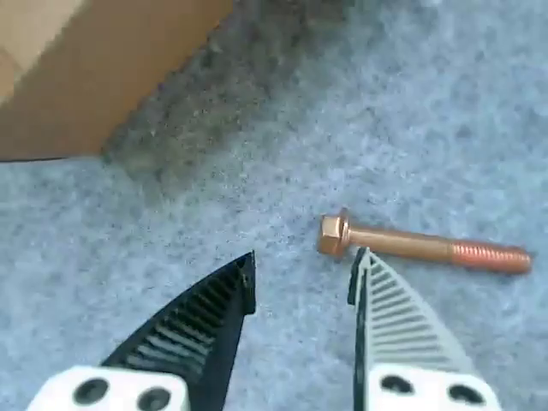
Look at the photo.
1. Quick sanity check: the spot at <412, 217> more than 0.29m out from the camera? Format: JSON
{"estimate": false}
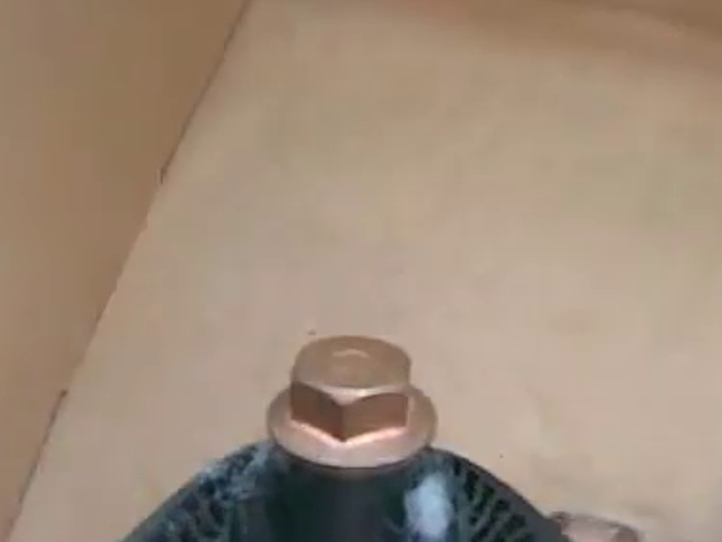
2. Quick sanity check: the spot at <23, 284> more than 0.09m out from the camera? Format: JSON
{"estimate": true}
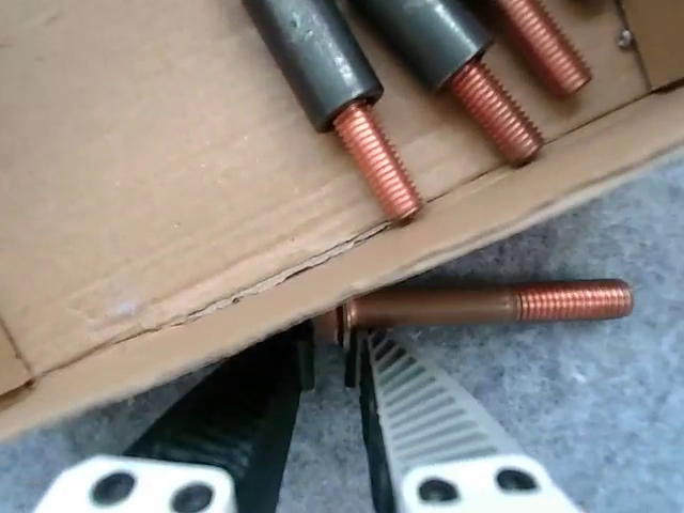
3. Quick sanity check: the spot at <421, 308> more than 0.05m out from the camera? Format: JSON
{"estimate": true}
